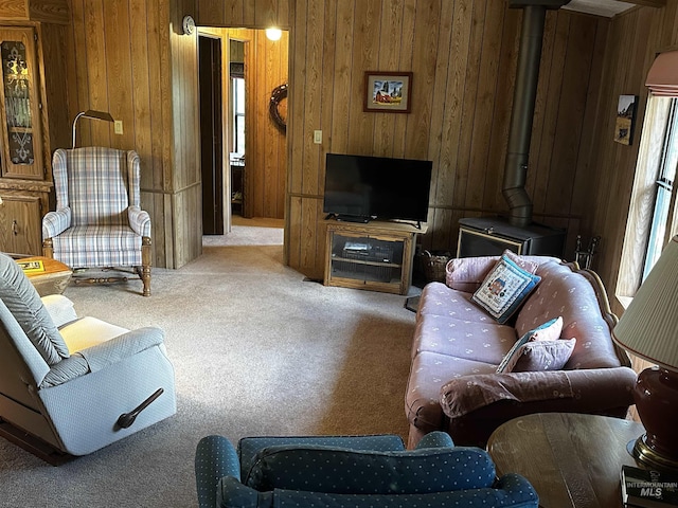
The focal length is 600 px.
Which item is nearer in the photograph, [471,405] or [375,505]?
[375,505]

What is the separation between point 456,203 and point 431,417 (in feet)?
10.00

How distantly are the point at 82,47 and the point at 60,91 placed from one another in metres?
0.43

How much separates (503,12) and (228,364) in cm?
342

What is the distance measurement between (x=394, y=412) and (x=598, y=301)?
1.18 m

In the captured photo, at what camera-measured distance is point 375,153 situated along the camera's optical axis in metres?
5.21

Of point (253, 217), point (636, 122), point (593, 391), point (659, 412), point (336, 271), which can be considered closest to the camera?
point (659, 412)

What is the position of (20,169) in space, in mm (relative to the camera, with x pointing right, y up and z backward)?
(-2782, 736, -5238)

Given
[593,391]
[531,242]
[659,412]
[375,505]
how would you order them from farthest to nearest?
[531,242], [593,391], [659,412], [375,505]

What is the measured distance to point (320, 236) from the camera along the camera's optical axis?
5.50m

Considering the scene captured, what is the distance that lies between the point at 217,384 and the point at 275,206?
4424mm

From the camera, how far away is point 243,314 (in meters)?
4.45

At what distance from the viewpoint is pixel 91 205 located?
499 cm

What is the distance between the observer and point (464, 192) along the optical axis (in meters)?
5.14

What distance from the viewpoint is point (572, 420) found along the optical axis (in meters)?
1.98

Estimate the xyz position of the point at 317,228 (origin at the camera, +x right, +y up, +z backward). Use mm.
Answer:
(-199, 238, -5492)

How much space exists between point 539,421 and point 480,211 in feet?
11.0

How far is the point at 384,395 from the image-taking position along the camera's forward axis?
3371 mm

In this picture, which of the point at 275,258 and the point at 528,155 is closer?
the point at 528,155

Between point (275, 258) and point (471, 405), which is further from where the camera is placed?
point (275, 258)

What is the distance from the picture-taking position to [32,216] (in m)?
5.26

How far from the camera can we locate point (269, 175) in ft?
24.6

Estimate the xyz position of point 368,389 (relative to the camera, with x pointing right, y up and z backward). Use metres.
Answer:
(0.17, -0.78, -3.43)
